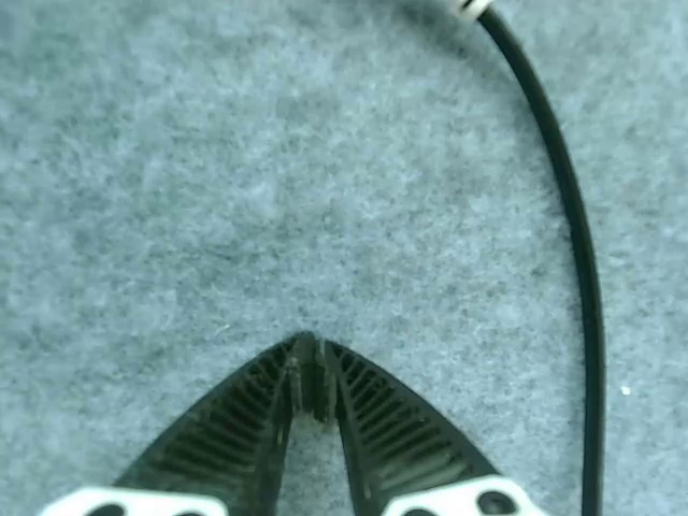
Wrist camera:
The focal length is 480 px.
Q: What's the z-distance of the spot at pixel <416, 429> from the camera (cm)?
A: 9.0 cm.
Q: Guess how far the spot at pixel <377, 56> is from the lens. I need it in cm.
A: 10.7 cm.
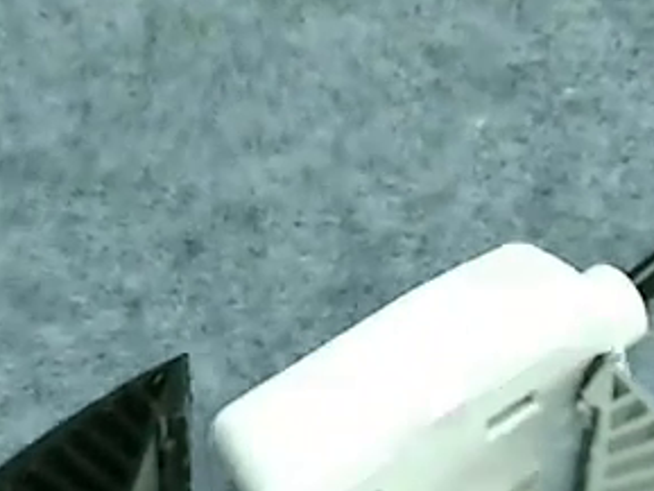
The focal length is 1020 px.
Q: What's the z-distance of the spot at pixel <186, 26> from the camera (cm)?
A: 13.9 cm.
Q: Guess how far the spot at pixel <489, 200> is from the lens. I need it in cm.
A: 14.3 cm.
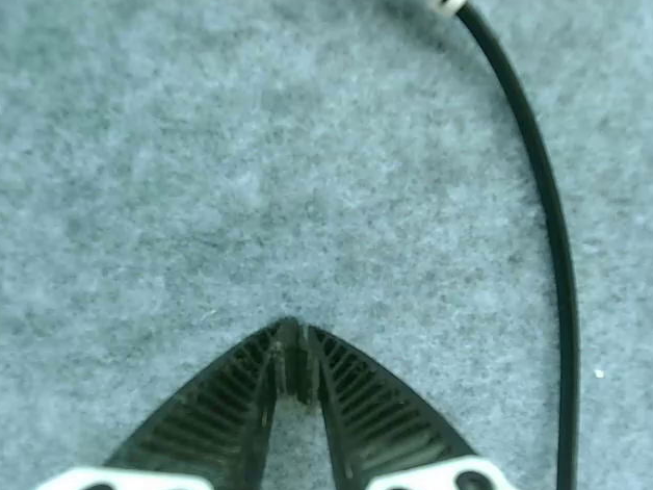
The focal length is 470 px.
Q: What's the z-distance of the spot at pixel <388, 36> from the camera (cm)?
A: 10.6 cm.
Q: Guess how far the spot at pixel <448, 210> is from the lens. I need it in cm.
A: 11.3 cm.
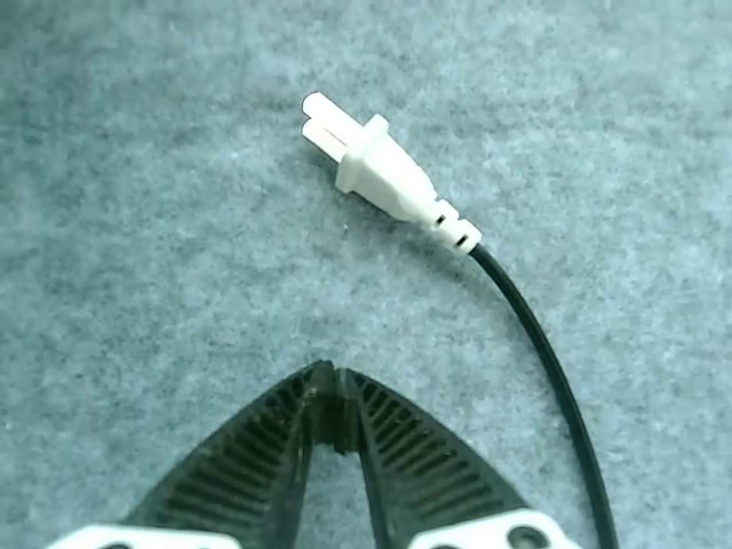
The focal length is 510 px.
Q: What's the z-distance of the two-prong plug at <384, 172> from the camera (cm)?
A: 12.1 cm.
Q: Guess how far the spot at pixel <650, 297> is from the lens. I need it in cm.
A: 14.0 cm.
